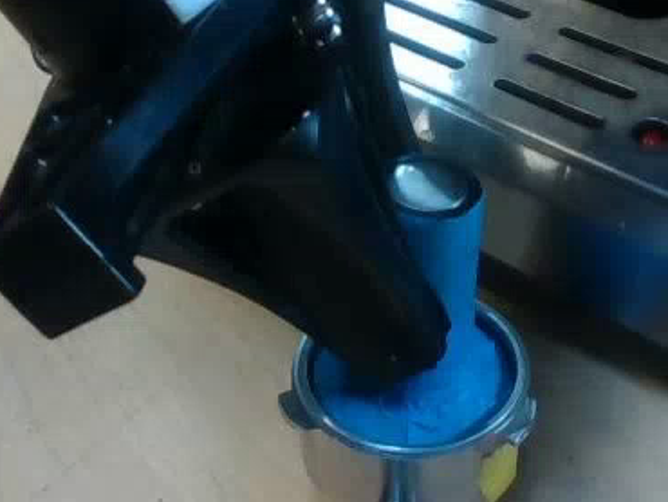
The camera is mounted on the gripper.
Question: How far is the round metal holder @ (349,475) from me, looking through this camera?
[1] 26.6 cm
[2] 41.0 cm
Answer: 1

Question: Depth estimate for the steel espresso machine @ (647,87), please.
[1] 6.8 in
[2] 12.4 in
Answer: 2

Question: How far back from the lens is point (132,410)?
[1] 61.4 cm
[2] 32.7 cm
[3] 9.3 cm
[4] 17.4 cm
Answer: 2

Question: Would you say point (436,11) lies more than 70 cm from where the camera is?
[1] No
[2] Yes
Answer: 1

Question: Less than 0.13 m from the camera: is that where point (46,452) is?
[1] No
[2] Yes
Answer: 1

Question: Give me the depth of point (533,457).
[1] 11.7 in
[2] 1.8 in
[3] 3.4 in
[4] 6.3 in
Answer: 1

